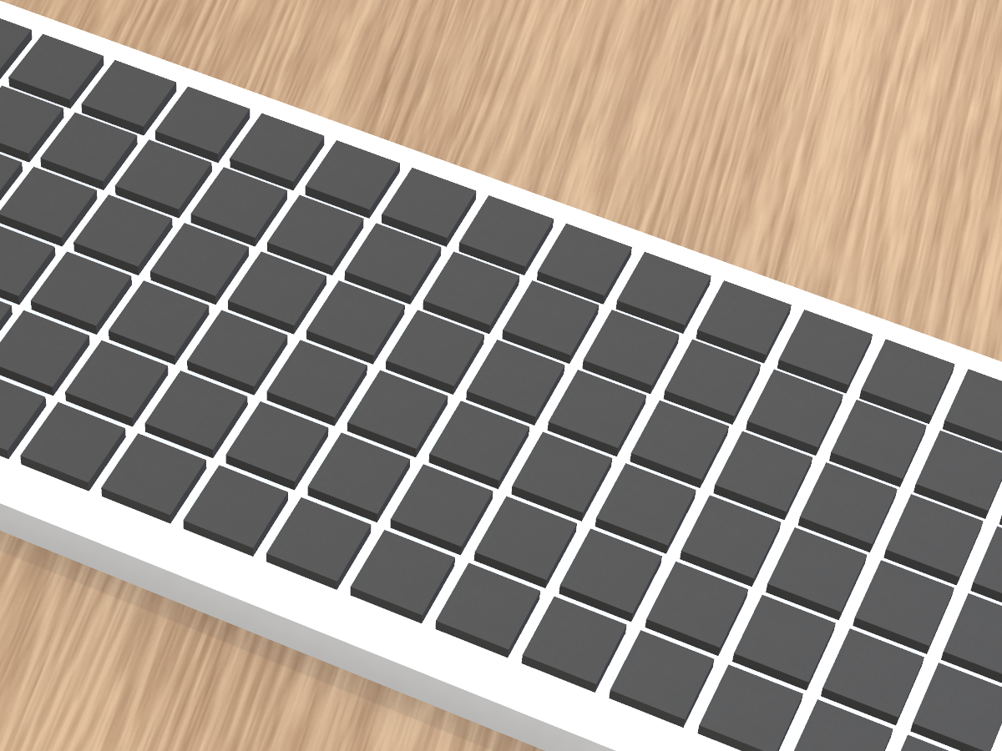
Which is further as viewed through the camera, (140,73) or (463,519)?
(140,73)

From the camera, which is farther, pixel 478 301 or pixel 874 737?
pixel 478 301

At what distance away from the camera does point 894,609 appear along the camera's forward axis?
62.7 cm

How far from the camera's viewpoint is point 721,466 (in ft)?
2.138

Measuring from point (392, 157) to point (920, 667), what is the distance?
0.575ft

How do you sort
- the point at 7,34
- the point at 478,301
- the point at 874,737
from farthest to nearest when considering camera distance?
the point at 7,34
the point at 478,301
the point at 874,737

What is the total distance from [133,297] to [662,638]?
0.141 meters

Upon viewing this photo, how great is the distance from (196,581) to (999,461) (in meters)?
0.171

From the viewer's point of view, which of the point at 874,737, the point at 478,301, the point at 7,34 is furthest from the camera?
the point at 7,34

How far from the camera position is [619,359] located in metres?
0.665

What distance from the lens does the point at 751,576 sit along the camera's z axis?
630mm

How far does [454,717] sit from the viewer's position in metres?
0.625

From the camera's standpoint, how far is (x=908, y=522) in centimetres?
64.1

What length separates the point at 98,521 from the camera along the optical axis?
0.634 meters

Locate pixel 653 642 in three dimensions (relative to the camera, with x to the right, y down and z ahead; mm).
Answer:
(31, 54, 618)

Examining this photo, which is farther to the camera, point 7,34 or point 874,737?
point 7,34

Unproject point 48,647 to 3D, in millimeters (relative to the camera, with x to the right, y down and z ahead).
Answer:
(-93, 56, 630)

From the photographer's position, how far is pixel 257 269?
2.218ft

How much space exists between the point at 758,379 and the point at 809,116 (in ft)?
0.317

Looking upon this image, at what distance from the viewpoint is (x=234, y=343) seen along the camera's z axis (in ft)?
2.173

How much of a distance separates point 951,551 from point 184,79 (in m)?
0.212

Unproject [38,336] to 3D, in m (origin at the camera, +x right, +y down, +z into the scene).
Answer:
(-0.099, -0.008, 0.661)

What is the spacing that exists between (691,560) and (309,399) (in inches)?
3.49
